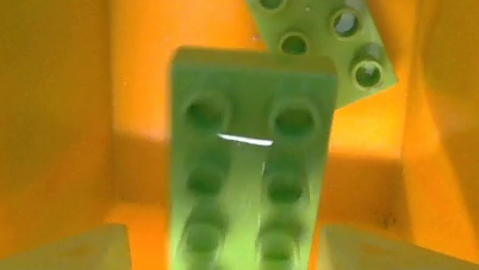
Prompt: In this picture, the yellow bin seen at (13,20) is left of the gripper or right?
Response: Left

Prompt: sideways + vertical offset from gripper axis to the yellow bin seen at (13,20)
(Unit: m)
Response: Left 0.046 m, up 0.037 m

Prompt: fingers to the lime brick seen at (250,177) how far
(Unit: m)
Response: 0.015 m

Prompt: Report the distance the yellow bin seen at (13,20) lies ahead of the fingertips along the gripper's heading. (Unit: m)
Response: 0.028 m

